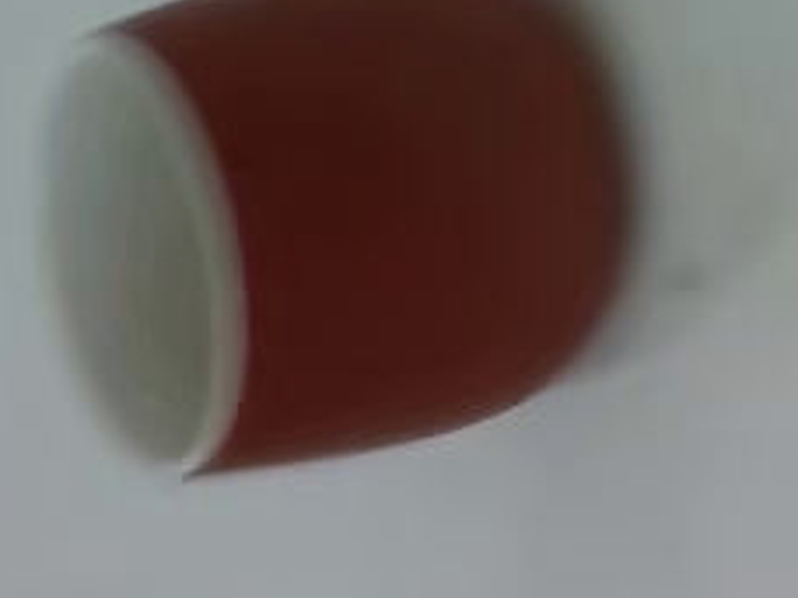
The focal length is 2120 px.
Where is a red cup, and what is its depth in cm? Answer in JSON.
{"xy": [337, 183], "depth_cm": 35.5}
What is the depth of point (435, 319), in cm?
36.4
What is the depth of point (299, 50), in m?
0.366
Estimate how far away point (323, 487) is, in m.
0.503
